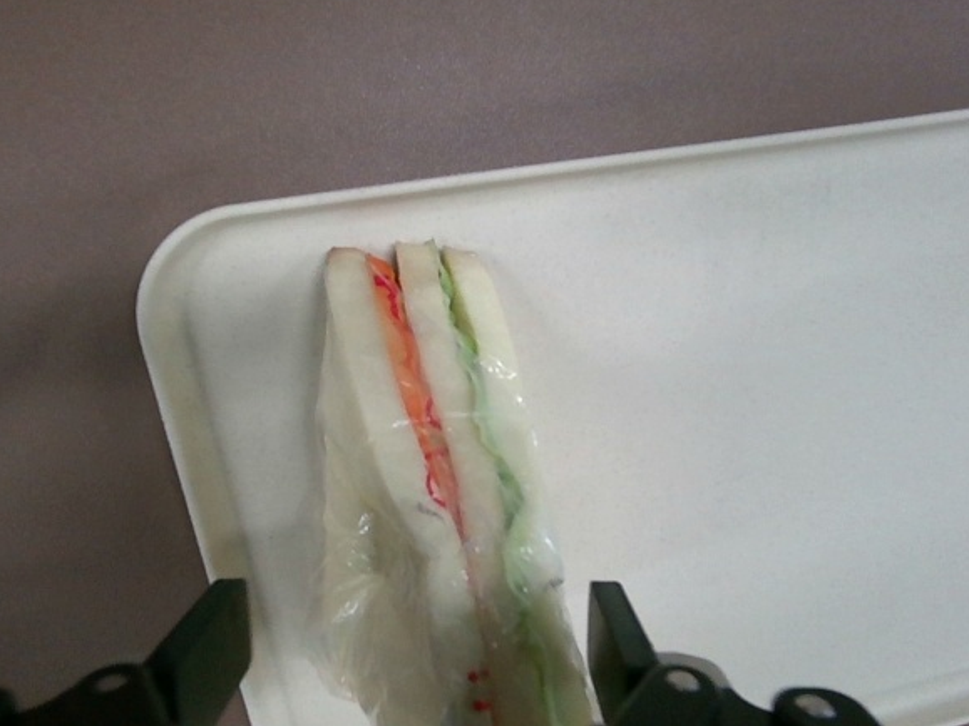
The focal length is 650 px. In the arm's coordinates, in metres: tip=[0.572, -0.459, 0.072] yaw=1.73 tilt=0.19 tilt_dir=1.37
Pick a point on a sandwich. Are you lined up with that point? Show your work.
Sandwich: at (434, 480)
Where the gripper would land: (423, 596)
Offset right in the image ≈ 0.004 m
Offset up in the image ≈ 0.030 m
Image right, in the arm's axes = (cos(yaw), sin(yaw)) = (cos(1.73), sin(1.73)) = (-0.159, 0.987)
Image up, in the arm's axes = (-sin(yaw), cos(yaw)) = (-0.987, -0.159)
Move = offset right × image right + offset up × image up = 0.004 × (-0.159, 0.987) + 0.030 × (-0.987, -0.159) = (-0.030, -0.001) m
Goal = tip + move = (0.572, -0.459) + (-0.030, -0.001) = (0.542, -0.460) m
Length of the move = √((-0.030)² + (-0.001)²) = 0.030 m
Lined up (within 0.02 m)? 0.030 ≥ 0.02, so no
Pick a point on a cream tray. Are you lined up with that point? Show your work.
Cream tray: at (769, 397)
Where the gripper would land: (423, 596)
Offset right in the image ≈ 0.142 m
Offset up in the image ≈ 0.027 m
Image right, in the arm's axes = (cos(yaw), sin(yaw)) = (cos(1.73), sin(1.73)) = (-0.159, 0.987)
Image up, in the arm's axes = (-sin(yaw), cos(yaw)) = (-0.987, -0.159)
Move = offset right × image right + offset up × image up = 0.142 × (-0.159, 0.987) + 0.027 × (-0.987, -0.159) = (-0.049, 0.136) m
Goal = tip + move = (0.572, -0.459) + (-0.049, 0.136) = (0.523, -0.323) m
Length of the move = √((-0.049)² + 0.136²) = 0.145 m
Lined up (within 0.02 m)? 0.145 ≥ 0.02, so no
